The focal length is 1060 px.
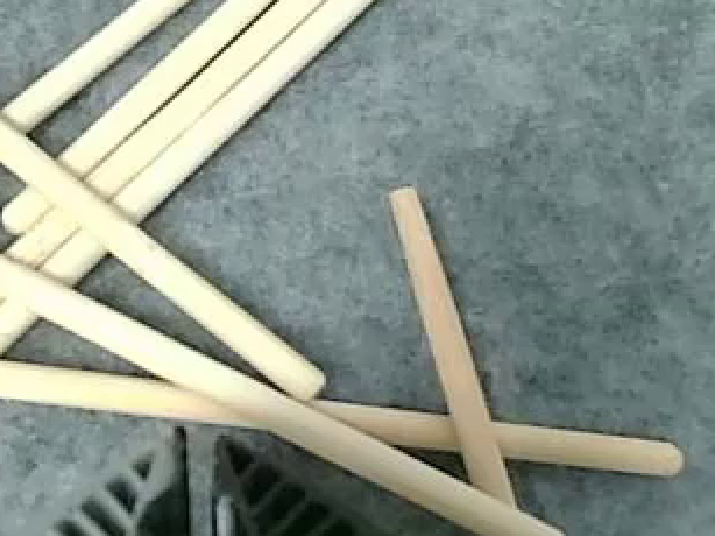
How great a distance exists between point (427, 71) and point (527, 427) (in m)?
0.063

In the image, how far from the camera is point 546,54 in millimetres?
189

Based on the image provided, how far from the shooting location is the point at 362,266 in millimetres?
173

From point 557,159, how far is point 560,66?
0.017 metres

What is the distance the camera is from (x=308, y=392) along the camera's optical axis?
0.516 feet

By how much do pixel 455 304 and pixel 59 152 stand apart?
0.067m

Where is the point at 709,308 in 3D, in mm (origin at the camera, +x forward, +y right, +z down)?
(176, 57, 7)

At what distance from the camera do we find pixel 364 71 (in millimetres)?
181

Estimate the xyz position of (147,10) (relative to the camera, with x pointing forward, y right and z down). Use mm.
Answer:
(171, -34, -41)

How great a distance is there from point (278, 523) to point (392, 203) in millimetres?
74

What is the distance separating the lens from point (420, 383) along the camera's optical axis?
165 millimetres

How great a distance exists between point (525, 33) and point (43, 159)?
86 mm

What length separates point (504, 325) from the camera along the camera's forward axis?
0.174 m

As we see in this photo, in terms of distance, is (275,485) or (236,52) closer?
(275,485)

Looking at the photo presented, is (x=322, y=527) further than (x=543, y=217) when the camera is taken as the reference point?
No

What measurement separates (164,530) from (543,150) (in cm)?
9.9

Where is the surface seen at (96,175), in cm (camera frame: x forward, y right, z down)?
(16.2, -4.0, -1.4)

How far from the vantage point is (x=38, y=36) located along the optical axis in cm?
16.7

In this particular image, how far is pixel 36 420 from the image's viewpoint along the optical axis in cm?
15.4

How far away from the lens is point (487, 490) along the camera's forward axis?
0.523 ft

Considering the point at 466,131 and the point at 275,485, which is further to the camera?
the point at 466,131
